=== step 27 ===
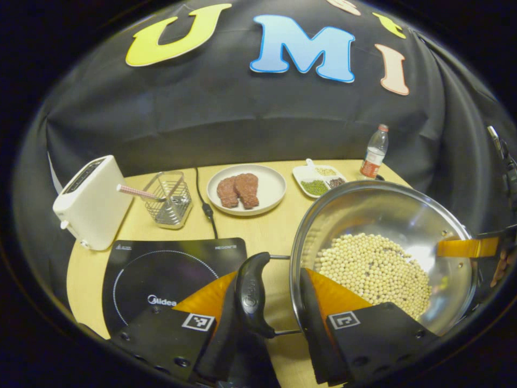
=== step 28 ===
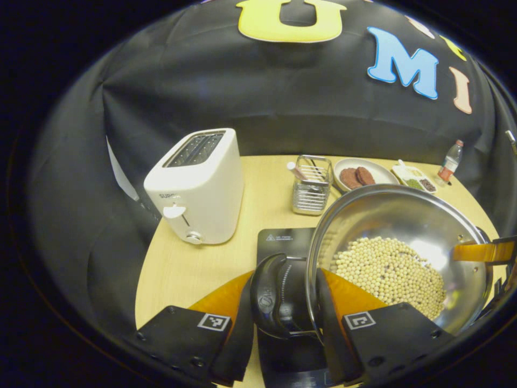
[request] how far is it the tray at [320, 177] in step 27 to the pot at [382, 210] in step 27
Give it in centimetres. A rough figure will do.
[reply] 32 cm.
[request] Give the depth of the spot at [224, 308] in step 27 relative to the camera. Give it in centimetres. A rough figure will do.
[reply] 8 cm.
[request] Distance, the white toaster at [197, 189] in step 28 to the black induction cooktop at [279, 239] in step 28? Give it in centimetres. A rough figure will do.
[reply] 16 cm.
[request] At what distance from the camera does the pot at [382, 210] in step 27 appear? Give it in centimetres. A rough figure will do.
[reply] 22 cm.
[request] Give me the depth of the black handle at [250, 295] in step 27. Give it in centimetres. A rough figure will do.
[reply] 10 cm.
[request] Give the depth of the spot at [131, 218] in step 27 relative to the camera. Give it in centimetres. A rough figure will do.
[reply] 39 cm.
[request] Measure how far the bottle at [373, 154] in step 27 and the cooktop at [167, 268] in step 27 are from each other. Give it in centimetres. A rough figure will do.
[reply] 62 cm.
